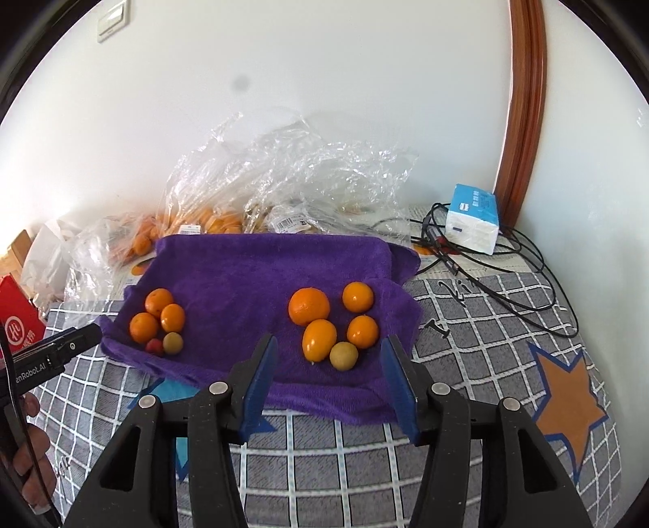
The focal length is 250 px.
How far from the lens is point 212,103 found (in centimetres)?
32.2

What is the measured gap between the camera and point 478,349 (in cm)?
23.2

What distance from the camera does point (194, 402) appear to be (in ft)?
0.21

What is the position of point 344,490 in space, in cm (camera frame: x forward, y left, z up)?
(14.9, -1.3, -17.4)

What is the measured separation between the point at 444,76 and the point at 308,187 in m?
0.33

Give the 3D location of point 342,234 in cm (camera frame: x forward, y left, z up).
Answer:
(34.9, -1.8, 5.9)

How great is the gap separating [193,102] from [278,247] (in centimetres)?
31.6

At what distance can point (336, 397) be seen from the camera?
18.1cm

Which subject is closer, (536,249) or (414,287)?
(414,287)

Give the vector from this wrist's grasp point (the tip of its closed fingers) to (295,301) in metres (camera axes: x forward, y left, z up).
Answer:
(0.120, 0.035, 0.011)

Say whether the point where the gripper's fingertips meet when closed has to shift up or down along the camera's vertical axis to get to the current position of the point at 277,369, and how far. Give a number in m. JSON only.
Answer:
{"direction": "down", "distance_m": 0.055}

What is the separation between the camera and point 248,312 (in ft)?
0.92

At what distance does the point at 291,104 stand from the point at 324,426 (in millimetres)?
449

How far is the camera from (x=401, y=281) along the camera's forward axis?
30.9 centimetres

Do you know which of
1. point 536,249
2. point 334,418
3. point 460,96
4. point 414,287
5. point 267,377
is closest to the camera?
point 267,377

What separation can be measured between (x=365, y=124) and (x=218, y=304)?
1.216 feet

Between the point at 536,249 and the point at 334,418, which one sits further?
the point at 536,249

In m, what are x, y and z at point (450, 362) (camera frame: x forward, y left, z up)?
(0.220, -0.122, -0.086)

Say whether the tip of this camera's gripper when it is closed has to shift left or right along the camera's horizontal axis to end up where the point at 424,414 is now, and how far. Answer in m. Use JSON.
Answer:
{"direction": "right", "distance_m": 0.027}

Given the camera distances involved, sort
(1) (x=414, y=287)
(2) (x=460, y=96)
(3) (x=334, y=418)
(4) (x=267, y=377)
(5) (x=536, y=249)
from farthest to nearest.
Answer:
(5) (x=536, y=249) > (2) (x=460, y=96) > (1) (x=414, y=287) > (3) (x=334, y=418) > (4) (x=267, y=377)

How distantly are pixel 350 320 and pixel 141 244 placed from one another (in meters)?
0.41

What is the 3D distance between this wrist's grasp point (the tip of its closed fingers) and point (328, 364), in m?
0.11

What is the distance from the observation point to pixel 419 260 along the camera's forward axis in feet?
1.05

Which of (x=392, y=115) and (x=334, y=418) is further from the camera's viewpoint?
(x=392, y=115)

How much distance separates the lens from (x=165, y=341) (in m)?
0.23

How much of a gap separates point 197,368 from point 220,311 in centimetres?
9.8

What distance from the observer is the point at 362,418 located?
18.7 cm
